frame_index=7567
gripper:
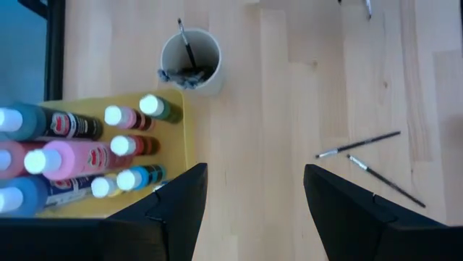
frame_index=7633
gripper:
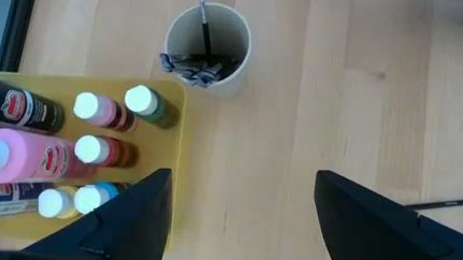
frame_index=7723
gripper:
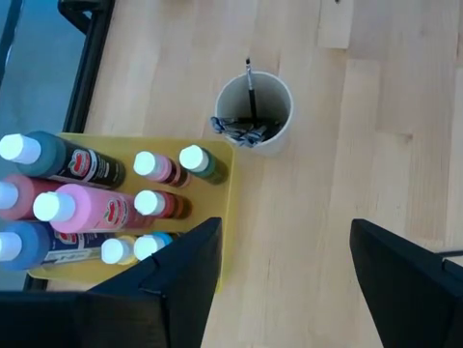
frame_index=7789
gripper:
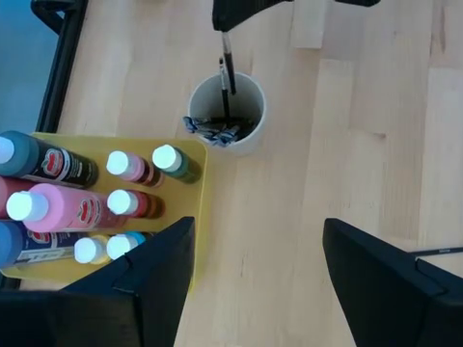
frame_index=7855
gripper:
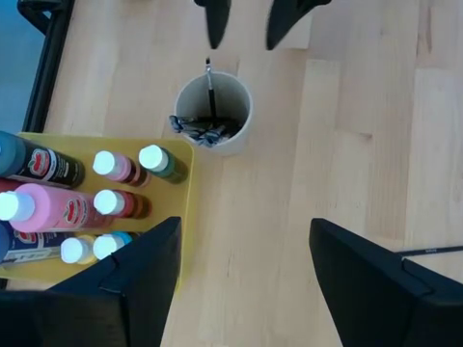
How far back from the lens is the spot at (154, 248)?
78 millimetres

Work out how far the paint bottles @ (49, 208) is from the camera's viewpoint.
300 millimetres

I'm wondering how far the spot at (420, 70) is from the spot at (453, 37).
64 millimetres

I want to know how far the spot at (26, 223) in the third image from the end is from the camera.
335 millimetres

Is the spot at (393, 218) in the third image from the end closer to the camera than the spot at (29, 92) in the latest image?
yes

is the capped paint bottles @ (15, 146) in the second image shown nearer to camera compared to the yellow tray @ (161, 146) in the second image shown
yes

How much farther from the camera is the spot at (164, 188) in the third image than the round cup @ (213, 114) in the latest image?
79 millimetres

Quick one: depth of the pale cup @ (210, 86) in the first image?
338 millimetres

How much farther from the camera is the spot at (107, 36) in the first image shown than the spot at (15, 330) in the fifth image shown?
414 millimetres

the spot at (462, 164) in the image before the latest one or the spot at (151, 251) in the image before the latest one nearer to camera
the spot at (151, 251) in the image before the latest one

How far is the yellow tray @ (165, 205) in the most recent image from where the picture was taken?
428 millimetres

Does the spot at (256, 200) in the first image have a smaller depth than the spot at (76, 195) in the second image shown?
no

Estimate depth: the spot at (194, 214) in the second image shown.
413 millimetres

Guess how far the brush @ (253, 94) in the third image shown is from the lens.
353 millimetres

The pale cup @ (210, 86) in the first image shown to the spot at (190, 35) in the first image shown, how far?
75 millimetres

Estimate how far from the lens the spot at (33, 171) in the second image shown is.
314 millimetres

